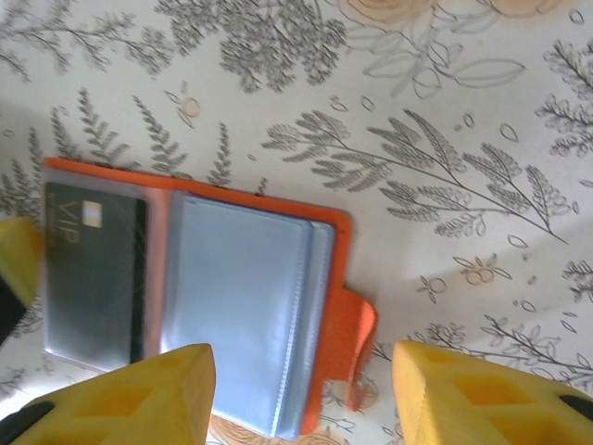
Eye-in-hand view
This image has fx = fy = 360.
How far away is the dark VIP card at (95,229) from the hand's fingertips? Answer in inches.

4.7

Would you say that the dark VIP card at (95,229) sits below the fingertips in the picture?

no

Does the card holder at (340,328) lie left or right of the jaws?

right

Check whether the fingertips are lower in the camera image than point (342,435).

no

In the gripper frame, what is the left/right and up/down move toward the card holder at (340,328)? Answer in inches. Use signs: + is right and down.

0.6, 1.0

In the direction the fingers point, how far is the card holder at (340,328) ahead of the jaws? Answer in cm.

4.2

